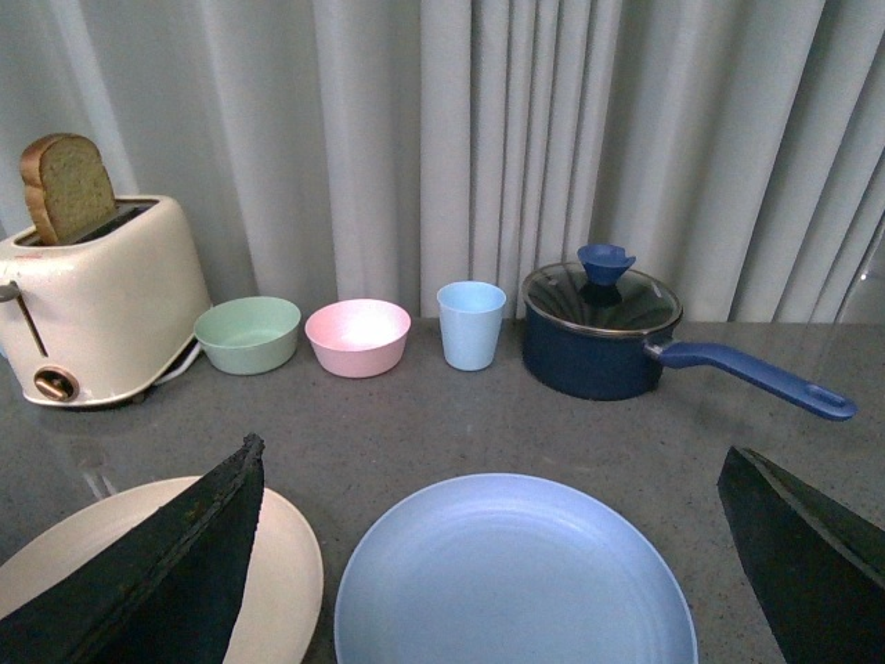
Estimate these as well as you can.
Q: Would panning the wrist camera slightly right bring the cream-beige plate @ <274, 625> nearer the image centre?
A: no
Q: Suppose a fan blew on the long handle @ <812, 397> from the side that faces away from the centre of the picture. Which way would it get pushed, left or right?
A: left
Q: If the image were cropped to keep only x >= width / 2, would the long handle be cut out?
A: no
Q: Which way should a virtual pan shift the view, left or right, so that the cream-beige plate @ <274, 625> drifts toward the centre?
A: left
